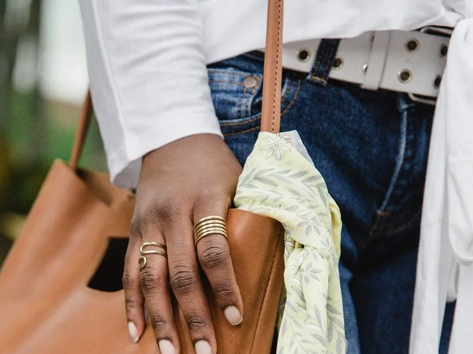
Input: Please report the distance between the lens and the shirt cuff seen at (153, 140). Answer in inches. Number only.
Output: 37.9
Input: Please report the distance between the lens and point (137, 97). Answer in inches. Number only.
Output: 38.6
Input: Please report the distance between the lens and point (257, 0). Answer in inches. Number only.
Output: 38.4
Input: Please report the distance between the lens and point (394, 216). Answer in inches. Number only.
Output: 41.1
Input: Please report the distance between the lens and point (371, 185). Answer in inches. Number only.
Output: 40.1
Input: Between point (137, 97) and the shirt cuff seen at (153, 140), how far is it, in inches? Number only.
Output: 1.8
